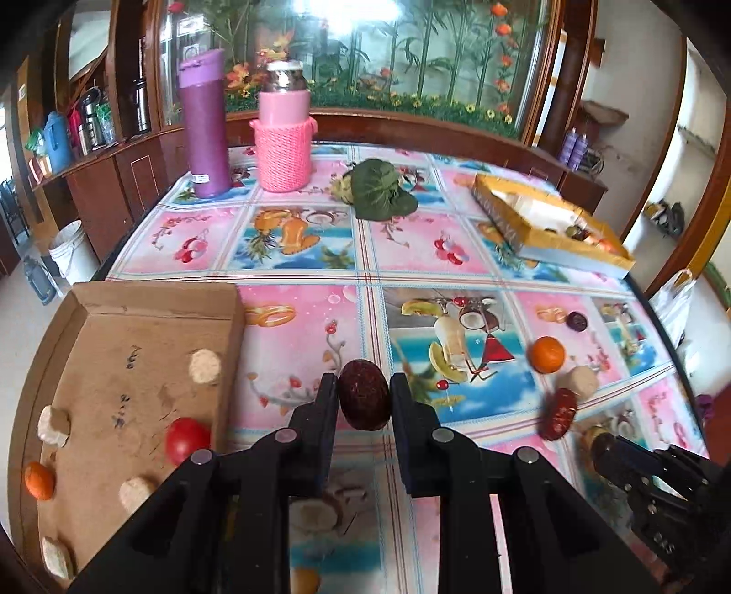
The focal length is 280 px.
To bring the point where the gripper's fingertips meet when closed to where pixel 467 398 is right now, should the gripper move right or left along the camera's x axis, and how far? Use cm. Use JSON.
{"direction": "right", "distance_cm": 7.6}

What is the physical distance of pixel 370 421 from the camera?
0.114 m

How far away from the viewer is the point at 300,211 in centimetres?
32.9

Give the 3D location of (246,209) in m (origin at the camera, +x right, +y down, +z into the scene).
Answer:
(-0.152, -0.127, 0.325)

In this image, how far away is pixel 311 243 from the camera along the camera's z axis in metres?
0.286

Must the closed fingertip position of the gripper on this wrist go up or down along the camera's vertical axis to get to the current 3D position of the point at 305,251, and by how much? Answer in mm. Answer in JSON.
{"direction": "up", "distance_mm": 92}

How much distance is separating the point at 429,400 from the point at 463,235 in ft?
0.754

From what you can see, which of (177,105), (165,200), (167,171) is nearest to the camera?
(165,200)

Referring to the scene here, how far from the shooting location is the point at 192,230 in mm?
289

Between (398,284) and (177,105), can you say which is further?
(177,105)

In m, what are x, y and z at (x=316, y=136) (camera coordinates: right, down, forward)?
(-0.204, -0.728, 1.027)

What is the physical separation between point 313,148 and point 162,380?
18.11 inches

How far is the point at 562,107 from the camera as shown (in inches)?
37.28

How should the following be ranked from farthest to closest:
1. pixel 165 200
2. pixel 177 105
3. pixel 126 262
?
pixel 177 105 > pixel 165 200 > pixel 126 262

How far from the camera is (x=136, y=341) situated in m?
0.177

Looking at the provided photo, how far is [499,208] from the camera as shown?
34.2 cm

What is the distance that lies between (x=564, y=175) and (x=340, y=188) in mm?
1389

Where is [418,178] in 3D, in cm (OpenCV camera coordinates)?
(9.1, -21.8, 43.4)

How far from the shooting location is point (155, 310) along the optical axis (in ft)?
0.635

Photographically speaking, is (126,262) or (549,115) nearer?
(126,262)

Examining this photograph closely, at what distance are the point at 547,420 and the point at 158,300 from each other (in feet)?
1.046

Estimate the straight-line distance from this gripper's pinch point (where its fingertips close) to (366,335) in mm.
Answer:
87

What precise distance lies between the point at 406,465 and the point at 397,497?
0.314 feet

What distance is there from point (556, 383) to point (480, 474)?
202mm

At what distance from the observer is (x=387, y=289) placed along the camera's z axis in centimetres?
25.1

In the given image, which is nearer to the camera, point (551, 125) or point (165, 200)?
point (165, 200)

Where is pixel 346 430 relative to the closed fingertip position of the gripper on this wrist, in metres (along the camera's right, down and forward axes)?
(-0.011, 0.043, 0.036)
